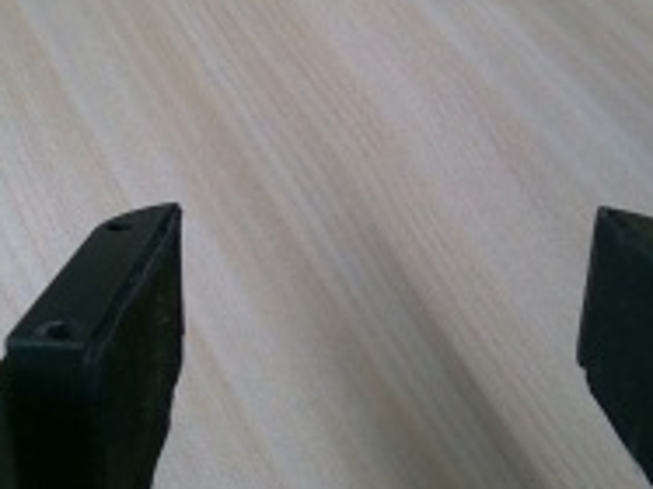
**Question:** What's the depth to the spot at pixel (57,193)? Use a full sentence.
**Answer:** The distance between the camera and the spot at pixel (57,193) comes out to 17.5 cm.

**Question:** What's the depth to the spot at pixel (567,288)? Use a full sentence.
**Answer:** In this image, the depth of the spot at pixel (567,288) is roughly 15.5 cm.

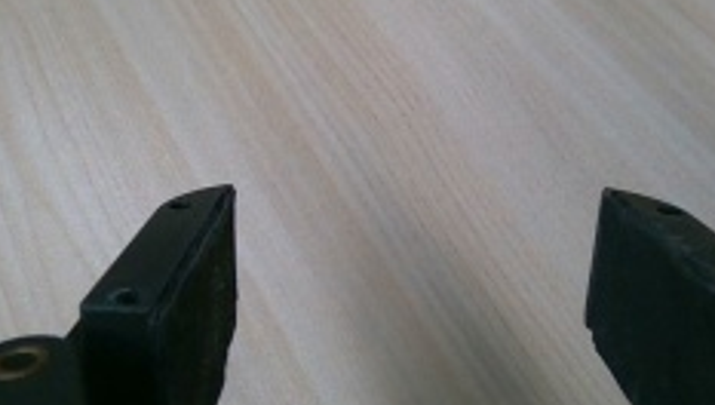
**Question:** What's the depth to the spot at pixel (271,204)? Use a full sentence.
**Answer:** The distance between the camera and the spot at pixel (271,204) comes out to 15.9 cm.

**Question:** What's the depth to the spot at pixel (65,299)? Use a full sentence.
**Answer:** In this image, the depth of the spot at pixel (65,299) is roughly 16.1 cm.

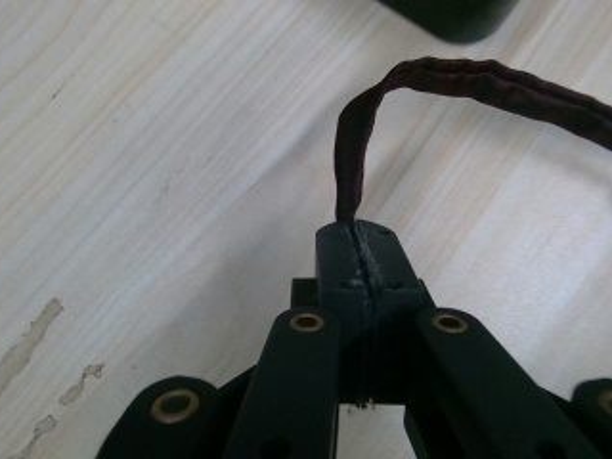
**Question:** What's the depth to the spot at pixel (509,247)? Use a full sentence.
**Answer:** The distance between the camera and the spot at pixel (509,247) comes out to 14.7 cm.

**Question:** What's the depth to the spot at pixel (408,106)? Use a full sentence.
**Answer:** In this image, the depth of the spot at pixel (408,106) is roughly 15.6 cm.

